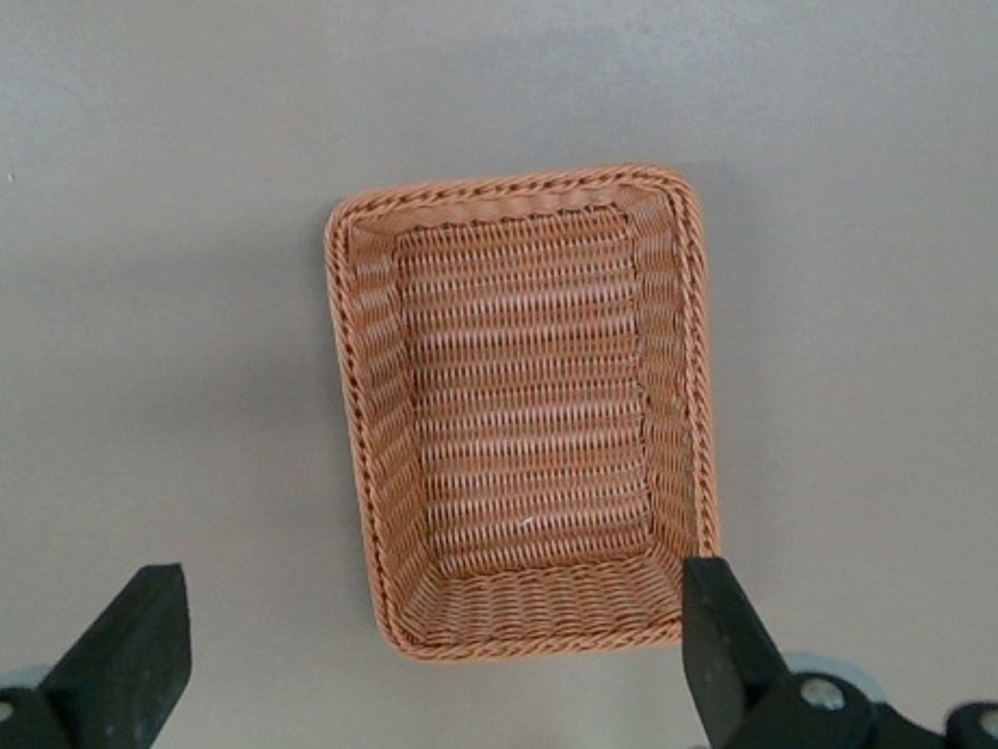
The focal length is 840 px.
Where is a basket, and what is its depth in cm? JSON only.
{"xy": [522, 319], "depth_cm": 60.8}
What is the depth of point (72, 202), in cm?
60.9
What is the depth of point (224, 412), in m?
0.633
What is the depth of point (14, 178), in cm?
60.7
